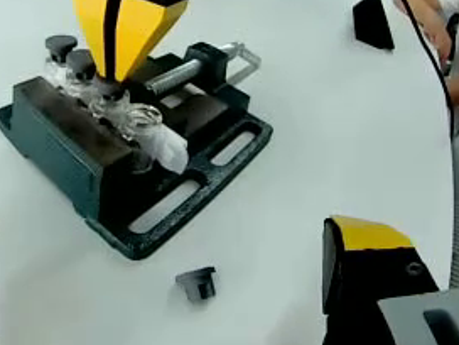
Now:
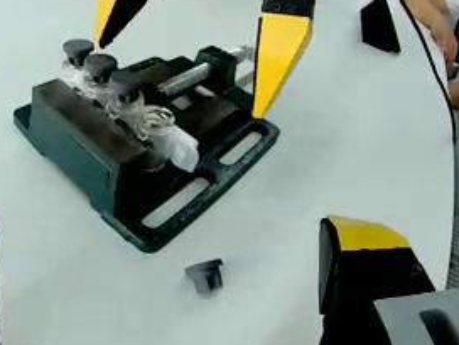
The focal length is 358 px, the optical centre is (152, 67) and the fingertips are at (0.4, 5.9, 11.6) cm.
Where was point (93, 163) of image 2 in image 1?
[76, 165]
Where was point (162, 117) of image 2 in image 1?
[149, 116]
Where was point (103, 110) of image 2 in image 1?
[87, 109]
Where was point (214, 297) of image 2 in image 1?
[207, 306]
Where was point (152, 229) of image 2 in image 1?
[140, 234]
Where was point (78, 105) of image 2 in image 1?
[61, 104]
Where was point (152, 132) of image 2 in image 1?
[138, 132]
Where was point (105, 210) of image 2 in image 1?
[90, 215]
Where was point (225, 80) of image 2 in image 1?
[215, 77]
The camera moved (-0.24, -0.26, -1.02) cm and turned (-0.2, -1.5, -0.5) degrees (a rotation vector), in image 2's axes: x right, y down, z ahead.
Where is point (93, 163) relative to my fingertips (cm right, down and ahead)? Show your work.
Same point in image 1: (76, 165)
Lens distortion: small
Corrected for the turn = (76, 165) rotated by (0.2, 1.5, 0.5) degrees = (85, 163)
Disparity in x = 85 - 93 = -8 px, too small to triangulate
Estimated depth: about 17.9 cm
Right of the camera: about -3.1 cm
Down from the camera: about 4.9 cm
From the fingertips = (right, down, depth) - fingertips = (-3.1, 4.9, 17.9) - (0.4, 5.9, 11.6) = (-3.5, -1.0, 6.3) cm
Between the fingers? no
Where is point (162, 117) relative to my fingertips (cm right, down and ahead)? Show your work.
Same point in image 1: (149, 116)
Lens distortion: small
Corrected for the turn = (149, 116) rotated by (0.2, 1.5, 0.5) degrees = (158, 115)
Disparity in x = 158 - 162 = -4 px, too small to triangulate
Estimated depth: about 19.0 cm
Right of the camera = (x - centre x) * depth / focal length = (162 - 152) * 19.0 / 358 = 0.5 cm
Down from the camera = (y - centre y) * depth / focal length = (117 - 67) * 19.0 / 358 = 2.7 cm
From the fingertips = (right, down, depth) - fingertips = (0.5, 2.7, 19.0) - (0.4, 5.9, 11.6) = (0.1, -3.2, 7.4) cm
Between the fingers? no
